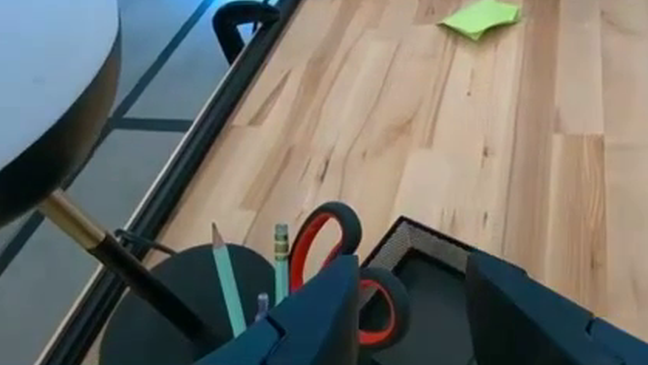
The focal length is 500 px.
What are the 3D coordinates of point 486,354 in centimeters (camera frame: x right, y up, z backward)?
(3.0, -3.2, -8.8)

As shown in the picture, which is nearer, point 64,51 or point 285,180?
point 64,51

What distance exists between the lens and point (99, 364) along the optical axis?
1.278 feet

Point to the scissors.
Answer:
(350, 228)

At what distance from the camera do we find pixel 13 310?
5.436 feet

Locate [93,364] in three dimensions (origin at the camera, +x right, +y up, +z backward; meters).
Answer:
(-0.184, -0.146, -0.415)

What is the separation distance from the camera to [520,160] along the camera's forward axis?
1.443 ft

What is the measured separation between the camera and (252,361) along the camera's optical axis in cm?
6.2

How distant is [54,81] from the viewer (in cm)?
19.1

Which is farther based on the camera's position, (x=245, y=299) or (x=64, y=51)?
(x=245, y=299)

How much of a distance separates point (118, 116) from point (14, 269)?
766 millimetres

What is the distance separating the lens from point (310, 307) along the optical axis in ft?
0.259

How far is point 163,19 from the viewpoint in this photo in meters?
2.780

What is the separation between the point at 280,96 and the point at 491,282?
533 mm

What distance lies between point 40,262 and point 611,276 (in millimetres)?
1848

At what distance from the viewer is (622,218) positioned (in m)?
0.372

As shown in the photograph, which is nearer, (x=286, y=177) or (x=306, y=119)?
(x=286, y=177)

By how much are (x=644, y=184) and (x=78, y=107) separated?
1.321 feet
